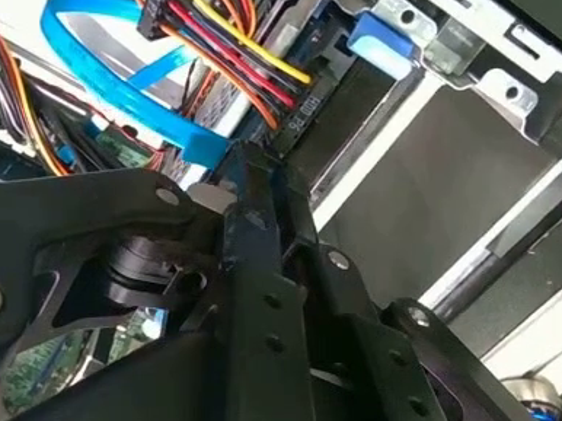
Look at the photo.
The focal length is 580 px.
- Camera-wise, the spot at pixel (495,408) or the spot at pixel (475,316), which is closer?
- The spot at pixel (495,408).
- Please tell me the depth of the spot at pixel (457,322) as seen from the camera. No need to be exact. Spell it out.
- Eighteen centimetres.
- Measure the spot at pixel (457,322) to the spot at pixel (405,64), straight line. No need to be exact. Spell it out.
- Eight centimetres.
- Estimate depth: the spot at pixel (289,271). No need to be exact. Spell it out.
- Thirteen centimetres.
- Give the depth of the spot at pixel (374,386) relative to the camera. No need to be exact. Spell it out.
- Nine centimetres.
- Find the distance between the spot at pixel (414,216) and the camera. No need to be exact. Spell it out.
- Twenty-five centimetres.
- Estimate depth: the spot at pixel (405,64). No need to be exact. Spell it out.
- Fifteen centimetres.
